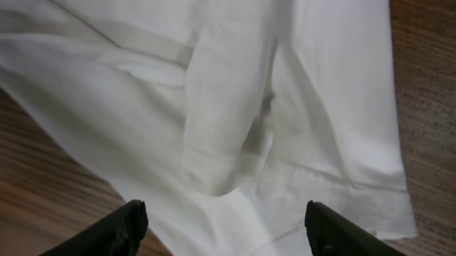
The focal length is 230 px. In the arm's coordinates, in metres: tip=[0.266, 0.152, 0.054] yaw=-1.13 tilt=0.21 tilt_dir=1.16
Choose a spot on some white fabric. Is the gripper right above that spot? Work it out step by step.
White fabric: pixel (216, 100)
Going straight down, the gripper lands at: (241, 148)
Offset right in the picture ≈ -0.017 m
Offset up in the picture ≈ 0.035 m
Picture right, in the arm's axes = (cos(yaw), sin(yaw)) = (cos(-1.13), sin(-1.13)) = (0.427, -0.904)
Picture up, in the arm's axes = (-sin(yaw), cos(yaw)) = (0.904, 0.427)
Move = offset right · picture right + offset up · picture up = -0.017 · (0.427, -0.904) + 0.035 · (0.904, 0.427) = (0.024, 0.030) m
Target = tip + move = (0.266, 0.152) + (0.024, 0.030) = (0.290, 0.182) m
Length of the move = √(0.024² + 0.030²) = 0.038 m
Lined up (within 0.02 m)? 0.038 ≥ 0.02, so no
